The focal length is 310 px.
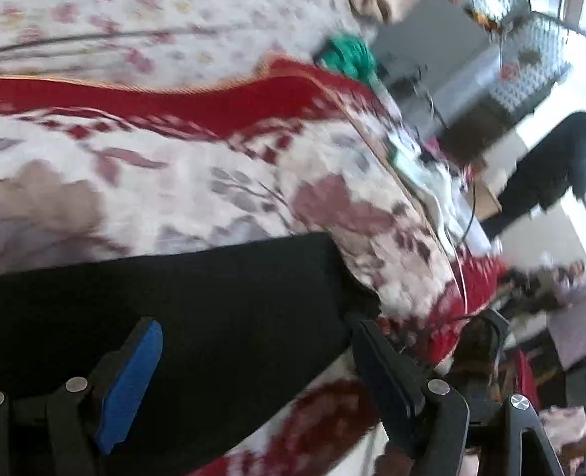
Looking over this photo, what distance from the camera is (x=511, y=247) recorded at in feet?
9.748

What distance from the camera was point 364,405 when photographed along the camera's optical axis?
26.3cm

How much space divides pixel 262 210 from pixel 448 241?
10.92 inches

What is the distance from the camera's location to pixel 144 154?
26.2 cm

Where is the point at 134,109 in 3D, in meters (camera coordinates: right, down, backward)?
(-0.187, -0.159, -0.318)

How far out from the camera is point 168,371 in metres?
0.144

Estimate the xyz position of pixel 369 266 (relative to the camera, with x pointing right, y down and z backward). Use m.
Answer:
(0.092, 0.034, -0.365)

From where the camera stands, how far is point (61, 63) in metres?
0.256

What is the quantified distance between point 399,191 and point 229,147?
0.785ft

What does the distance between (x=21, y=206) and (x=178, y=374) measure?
0.147m

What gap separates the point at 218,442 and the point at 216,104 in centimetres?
43.9

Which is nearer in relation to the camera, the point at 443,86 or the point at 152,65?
the point at 152,65

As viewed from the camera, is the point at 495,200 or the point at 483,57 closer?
the point at 495,200

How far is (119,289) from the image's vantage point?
148mm

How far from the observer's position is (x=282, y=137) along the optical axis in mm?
434

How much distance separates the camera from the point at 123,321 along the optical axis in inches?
5.52

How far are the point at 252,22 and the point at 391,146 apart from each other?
314 mm

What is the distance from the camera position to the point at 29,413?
0.156 feet

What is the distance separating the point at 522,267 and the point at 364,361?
3.912m

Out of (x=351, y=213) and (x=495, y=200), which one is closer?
(x=351, y=213)

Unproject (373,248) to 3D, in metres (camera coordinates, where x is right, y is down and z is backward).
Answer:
(0.099, 0.012, -0.371)

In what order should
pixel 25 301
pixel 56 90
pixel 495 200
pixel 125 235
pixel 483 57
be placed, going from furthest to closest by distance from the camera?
pixel 483 57 → pixel 495 200 → pixel 56 90 → pixel 125 235 → pixel 25 301

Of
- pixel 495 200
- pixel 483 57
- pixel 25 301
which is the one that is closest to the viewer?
pixel 25 301
